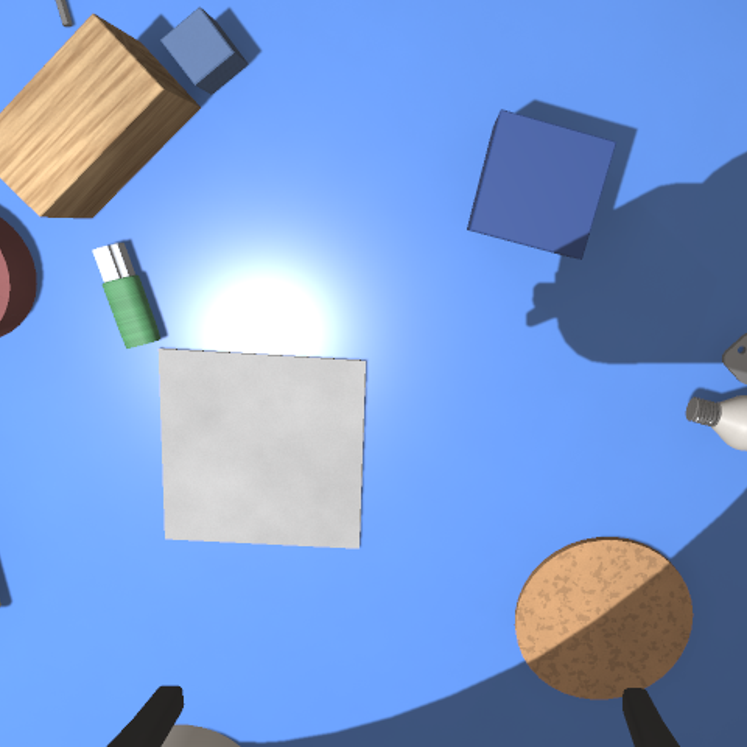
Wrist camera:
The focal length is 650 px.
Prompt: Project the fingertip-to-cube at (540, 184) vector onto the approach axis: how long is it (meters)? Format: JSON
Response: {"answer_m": 0.167}

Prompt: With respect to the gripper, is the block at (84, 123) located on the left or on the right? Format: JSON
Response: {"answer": "left"}

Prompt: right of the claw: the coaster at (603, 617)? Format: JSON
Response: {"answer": true}

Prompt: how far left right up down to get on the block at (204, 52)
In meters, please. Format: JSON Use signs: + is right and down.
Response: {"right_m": -0.094, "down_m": -0.146}

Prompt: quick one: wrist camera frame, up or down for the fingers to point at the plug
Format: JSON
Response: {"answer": "up"}

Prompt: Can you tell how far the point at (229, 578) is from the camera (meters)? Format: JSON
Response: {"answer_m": 0.334}

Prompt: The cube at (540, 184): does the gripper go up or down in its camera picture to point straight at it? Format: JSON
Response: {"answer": "up"}

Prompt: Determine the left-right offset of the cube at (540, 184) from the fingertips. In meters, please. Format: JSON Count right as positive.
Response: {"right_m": 0.039}

